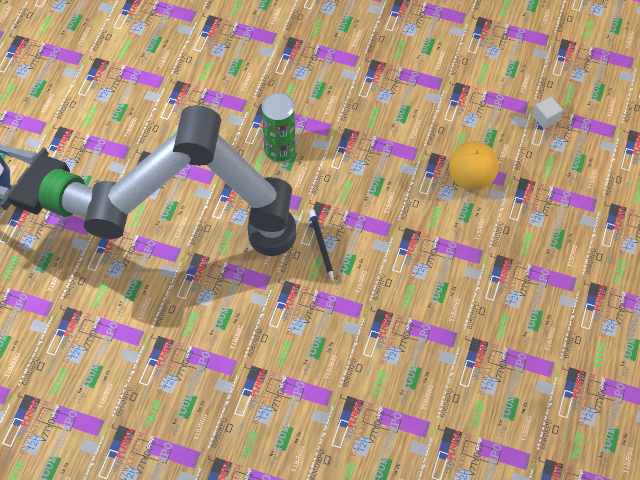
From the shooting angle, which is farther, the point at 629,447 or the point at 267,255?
the point at 267,255

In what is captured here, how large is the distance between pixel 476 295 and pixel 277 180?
36.9cm

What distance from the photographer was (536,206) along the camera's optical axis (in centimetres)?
200.6

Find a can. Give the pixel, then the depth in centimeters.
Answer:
(278, 126), 194.6 centimeters

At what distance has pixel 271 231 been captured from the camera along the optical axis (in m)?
1.894

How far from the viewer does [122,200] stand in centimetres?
174.7

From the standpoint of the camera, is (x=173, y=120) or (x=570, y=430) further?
(x=173, y=120)

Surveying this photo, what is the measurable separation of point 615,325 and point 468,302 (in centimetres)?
23.4

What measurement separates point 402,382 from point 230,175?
41.5cm

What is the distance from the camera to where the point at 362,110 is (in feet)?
6.878

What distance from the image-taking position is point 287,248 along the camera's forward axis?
6.397 ft

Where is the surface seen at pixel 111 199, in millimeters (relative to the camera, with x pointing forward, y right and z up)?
(1750, -304, 59)

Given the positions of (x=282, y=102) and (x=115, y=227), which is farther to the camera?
(x=282, y=102)

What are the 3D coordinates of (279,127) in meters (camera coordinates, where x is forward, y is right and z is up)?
(1.948, -0.066, 0.183)

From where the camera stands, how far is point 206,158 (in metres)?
1.729

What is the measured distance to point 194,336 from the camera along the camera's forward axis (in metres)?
1.887

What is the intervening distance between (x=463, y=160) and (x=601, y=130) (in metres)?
0.284

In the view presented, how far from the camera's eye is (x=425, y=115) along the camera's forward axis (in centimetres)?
209.2

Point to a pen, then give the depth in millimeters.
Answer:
(321, 243), 1957 millimeters
